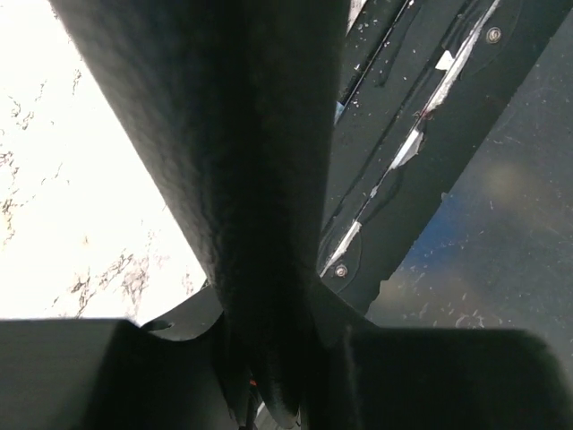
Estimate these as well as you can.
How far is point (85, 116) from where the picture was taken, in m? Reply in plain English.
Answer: In camera coordinates, point (85, 116) has a depth of 0.287 m.
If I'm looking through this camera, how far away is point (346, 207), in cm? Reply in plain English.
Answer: Point (346, 207) sits 32.4 cm from the camera.
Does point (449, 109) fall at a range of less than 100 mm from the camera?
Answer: no
